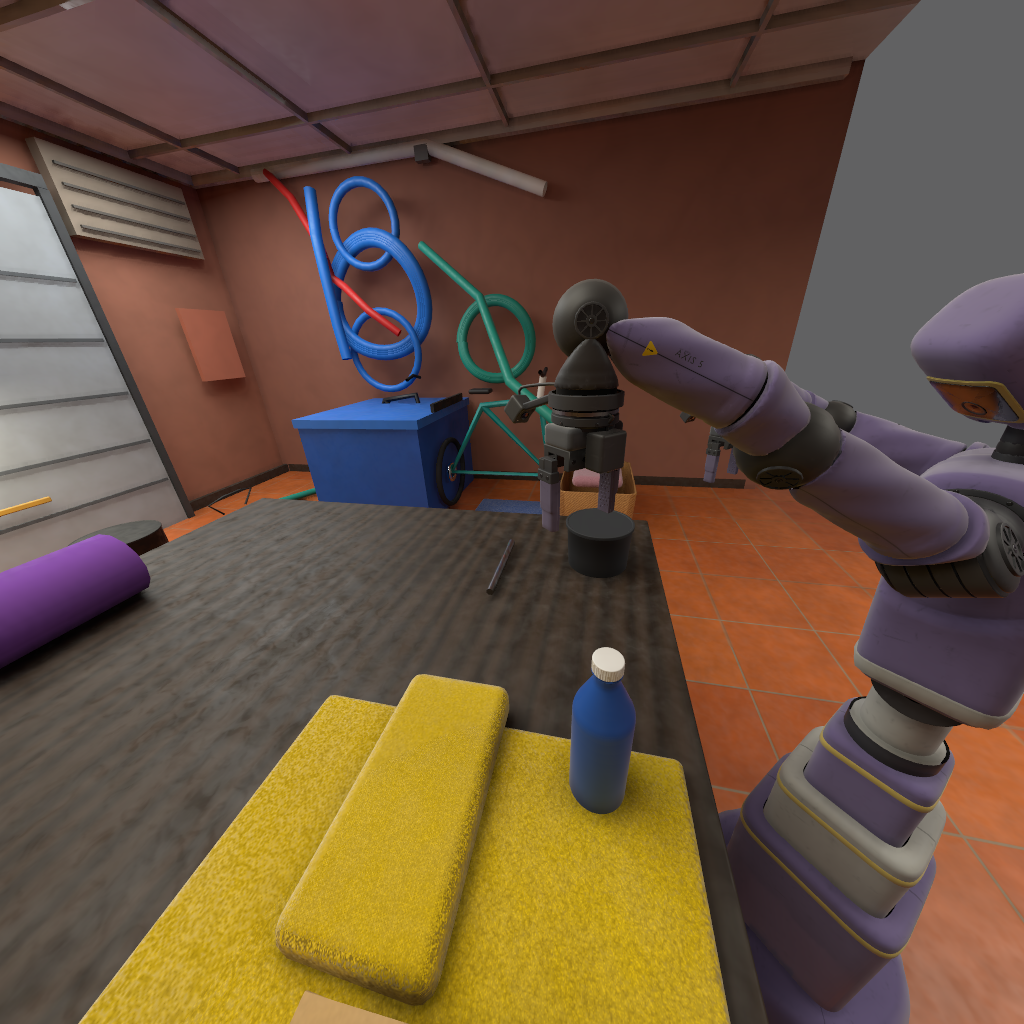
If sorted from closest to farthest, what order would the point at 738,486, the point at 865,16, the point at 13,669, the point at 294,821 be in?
1. the point at 294,821
2. the point at 13,669
3. the point at 865,16
4. the point at 738,486

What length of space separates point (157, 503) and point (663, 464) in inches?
189.63

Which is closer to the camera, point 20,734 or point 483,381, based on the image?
point 20,734

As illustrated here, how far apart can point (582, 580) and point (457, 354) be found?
3.385 m

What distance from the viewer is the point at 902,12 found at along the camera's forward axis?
6.712 ft

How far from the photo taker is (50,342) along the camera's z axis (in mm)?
2620

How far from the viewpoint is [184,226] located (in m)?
3.439

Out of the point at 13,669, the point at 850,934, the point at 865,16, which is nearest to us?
the point at 850,934

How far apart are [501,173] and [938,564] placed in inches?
151.71

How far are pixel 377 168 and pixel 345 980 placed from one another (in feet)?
15.214

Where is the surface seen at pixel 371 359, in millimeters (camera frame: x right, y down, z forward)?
(-1527, -1657, 3970)

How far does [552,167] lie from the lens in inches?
116.73

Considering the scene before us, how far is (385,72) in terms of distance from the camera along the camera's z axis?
232.1 centimetres

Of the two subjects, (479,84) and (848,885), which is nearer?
(848,885)

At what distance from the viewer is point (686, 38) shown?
2133 mm

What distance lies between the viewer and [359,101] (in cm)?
258.3

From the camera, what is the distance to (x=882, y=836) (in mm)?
608

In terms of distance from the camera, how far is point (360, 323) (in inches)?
138.31

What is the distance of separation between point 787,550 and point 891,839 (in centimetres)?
245.2

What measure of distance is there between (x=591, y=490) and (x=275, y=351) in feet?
12.770

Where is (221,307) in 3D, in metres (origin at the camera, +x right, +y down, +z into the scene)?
(-3.133, -2.205, 3.941)

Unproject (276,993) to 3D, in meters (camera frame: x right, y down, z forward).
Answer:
(-0.228, 0.467, 0.354)

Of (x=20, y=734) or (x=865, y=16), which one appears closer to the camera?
(x=20, y=734)
